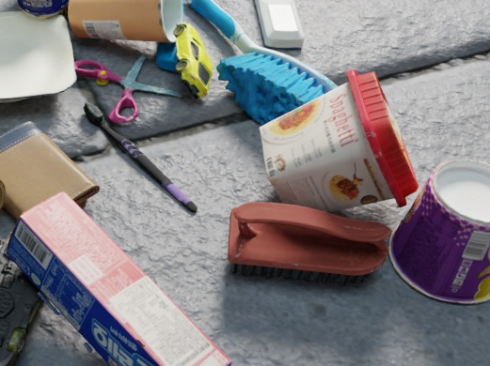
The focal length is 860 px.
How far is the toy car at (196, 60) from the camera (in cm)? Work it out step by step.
Edges: (177, 25), (207, 95)
True span across the line of sight ≈ 8.7 cm
Span in pixels = √((207 - 177)² + (95 - 25)²) = 76 px
Distance = focal length × true span / span in pixels = 860 × 8.7 / 76 = 98.4 cm
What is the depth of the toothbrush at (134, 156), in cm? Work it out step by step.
Edges: (84, 104), (193, 212)
True span across the line of sight ≈ 16.1 cm
Span in pixels = √((193 - 84)² + (212 - 104)²) = 153 px
Distance = focal length × true span / span in pixels = 860 × 16.1 / 153 = 90.5 cm
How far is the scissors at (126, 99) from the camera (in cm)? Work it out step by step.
Edges: (86, 59), (130, 122)
True span across the line of sight ≈ 8.8 cm
Span in pixels = √((130 - 86)² + (122 - 59)²) = 77 px
Distance = focal length × true span / span in pixels = 860 × 8.8 / 77 = 98.3 cm
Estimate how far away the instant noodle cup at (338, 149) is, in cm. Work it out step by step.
Edges: (260, 138), (403, 139)
True span across the line of sight ≈ 13.9 cm
Span in pixels = √((403 - 260)² + (139 - 138)²) = 143 px
Distance = focal length × true span / span in pixels = 860 × 13.9 / 143 = 83.6 cm
